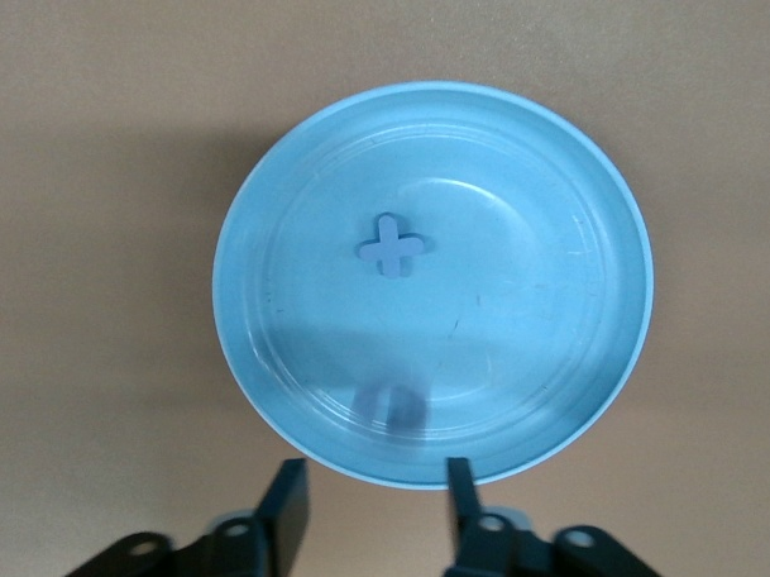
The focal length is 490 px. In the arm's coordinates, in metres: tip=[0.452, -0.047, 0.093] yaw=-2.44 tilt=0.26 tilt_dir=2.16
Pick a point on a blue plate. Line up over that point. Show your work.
Blue plate: at (434, 262)
Going straight down, the gripper lands at: (389, 355)
Error right in the image ≈ 0.022 m
Error up in the image ≈ 0.049 m
Image right, in the arm's axes = (cos(yaw), sin(yaw)) = (cos(-2.44), sin(-2.44)) = (-0.764, -0.645)
Image up, in the arm's axes = (-sin(yaw), cos(yaw)) = (0.645, -0.764)
Move = error right · image right + error up · image up = 0.022 · (-0.764, -0.645) + 0.049 · (0.645, -0.764) = (0.015, -0.052) m
Goal = tip + move = (0.452, -0.047) + (0.015, -0.052) = (0.467, -0.099) m
Distance to move = √(0.015² + (-0.052)²) = 0.054 m
Already lined up (within 0.02 m)? 0.054 ≥ 0.02, so no
